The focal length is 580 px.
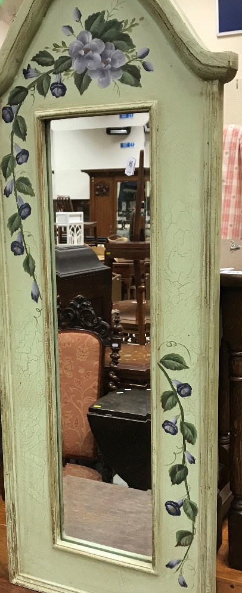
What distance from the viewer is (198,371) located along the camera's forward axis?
1.14m

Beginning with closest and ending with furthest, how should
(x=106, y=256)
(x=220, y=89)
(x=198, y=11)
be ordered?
(x=220, y=89) < (x=106, y=256) < (x=198, y=11)

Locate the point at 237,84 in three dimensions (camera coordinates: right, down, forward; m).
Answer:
(0.76, -1.38, 3.79)

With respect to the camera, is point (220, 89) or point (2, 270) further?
point (2, 270)

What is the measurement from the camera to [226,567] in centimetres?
129

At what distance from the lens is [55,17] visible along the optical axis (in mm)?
1136

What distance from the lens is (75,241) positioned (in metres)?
1.24

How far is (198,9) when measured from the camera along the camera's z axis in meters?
3.95

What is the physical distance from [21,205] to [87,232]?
0.52 feet

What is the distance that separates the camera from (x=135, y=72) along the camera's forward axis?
1.08m

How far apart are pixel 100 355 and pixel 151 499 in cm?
33

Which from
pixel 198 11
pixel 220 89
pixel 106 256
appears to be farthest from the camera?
pixel 198 11

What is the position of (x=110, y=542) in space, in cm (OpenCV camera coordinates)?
(-2, 56, 132)

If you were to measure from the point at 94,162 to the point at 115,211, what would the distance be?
0.35ft

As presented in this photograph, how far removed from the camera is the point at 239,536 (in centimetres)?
127

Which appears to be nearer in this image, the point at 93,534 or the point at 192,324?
the point at 192,324

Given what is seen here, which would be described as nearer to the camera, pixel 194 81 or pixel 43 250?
pixel 194 81

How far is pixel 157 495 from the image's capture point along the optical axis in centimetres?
122

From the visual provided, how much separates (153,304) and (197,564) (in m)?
0.55

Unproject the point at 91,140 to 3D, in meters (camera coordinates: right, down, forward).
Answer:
(-0.06, -0.31, 1.15)

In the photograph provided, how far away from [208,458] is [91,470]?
0.33 meters

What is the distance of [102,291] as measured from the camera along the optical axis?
1274mm

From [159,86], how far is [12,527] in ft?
3.47
